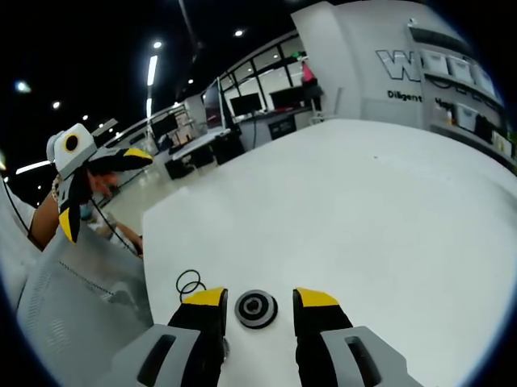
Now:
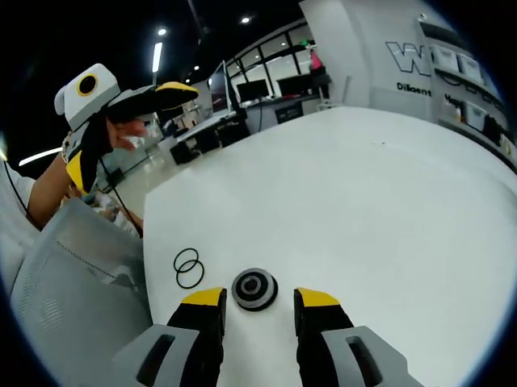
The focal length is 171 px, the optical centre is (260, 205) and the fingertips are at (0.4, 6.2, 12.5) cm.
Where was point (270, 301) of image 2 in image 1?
[271, 319]
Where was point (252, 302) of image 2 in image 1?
[254, 321]
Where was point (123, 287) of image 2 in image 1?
[124, 305]
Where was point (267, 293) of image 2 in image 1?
[268, 312]
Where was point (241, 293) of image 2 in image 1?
[244, 313]
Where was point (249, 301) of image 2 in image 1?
[251, 320]
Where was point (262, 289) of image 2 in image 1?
[263, 309]
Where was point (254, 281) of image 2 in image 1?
[256, 302]
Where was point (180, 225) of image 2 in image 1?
[179, 243]
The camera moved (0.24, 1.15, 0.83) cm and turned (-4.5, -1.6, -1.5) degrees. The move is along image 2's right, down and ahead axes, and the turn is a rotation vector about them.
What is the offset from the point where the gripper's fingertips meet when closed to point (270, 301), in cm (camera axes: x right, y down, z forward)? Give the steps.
Same point in image 1: (271, 319)
Lens distortion: too large to triangulate
Estimated depth ≈ 13.6 cm
Right of the camera ≈ 0.9 cm
Down from the camera ≈ 8.6 cm
From the fingertips = (right, down, depth) − fingertips = (0.9, 8.6, 13.6) − (0.4, 6.2, 12.5) = (0.5, 2.4, 1.1) cm
Between the fingers? no
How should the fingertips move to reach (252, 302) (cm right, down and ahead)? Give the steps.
Same point in image 1: (254, 321)
Lens distortion: too large to triangulate
Estimated depth ≈ 13.2 cm
Right of the camera ≈ -0.7 cm
Down from the camera ≈ 8.5 cm
From the fingertips = (right, down, depth) − fingertips = (-0.7, 8.5, 13.2) − (0.4, 6.2, 12.5) = (-1.1, 2.3, 0.7) cm
Between the fingers? no
